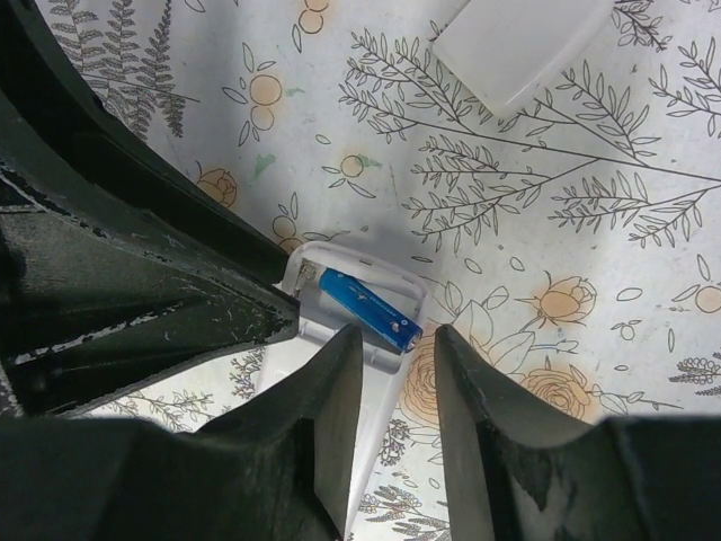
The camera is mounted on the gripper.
1. Along the viewing direction, how far away is the point at <208, 300>, in centimeters?
14.9
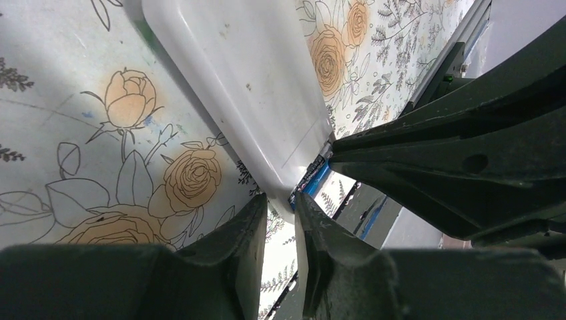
2. Along the viewing direction, how far away is the point at <48, 17>, in centimeters?
7.3
